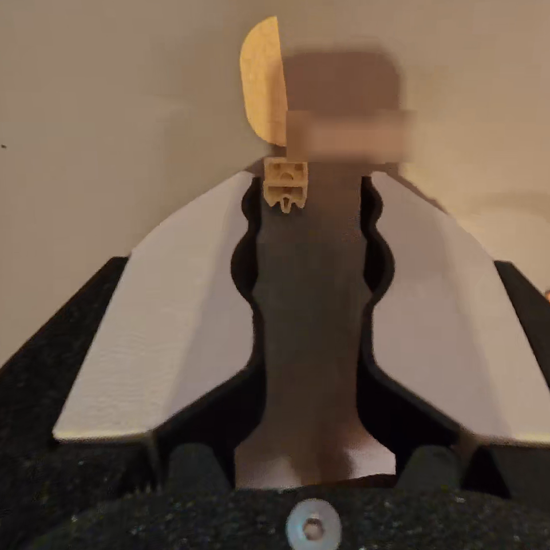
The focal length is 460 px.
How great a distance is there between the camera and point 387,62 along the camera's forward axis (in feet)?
0.511

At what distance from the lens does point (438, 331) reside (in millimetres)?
79

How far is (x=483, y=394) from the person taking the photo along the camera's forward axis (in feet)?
0.227

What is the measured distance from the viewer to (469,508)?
0.177 feet

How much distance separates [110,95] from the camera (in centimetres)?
18.0

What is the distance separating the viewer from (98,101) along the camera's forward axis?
18.2 cm

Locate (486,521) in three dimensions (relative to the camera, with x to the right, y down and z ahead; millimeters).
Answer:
(24, 26, 53)

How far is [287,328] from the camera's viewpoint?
184 millimetres

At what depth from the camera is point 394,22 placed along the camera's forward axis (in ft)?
0.500

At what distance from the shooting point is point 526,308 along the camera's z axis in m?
0.081
